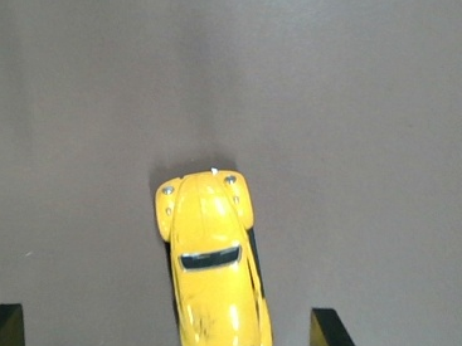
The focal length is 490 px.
### Operator question: how far should I jog the arm left/right and up/down to center on the yellow beetle car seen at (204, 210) (cm)?
1.2 centimetres to the right, 1.9 centimetres up

### What distance along the pointing axis separates the jaws from the yellow beetle car (cm)?
6.6 centimetres

